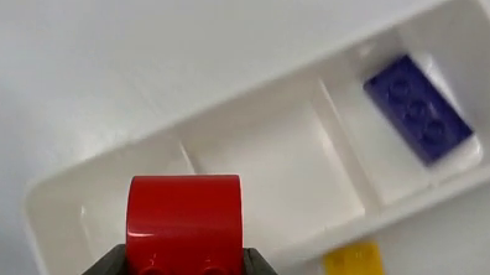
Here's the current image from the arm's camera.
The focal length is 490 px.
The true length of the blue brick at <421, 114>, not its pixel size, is 6.3 centimetres.
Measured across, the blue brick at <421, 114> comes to 3.4 centimetres.
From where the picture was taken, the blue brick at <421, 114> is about 29.1 centimetres away.
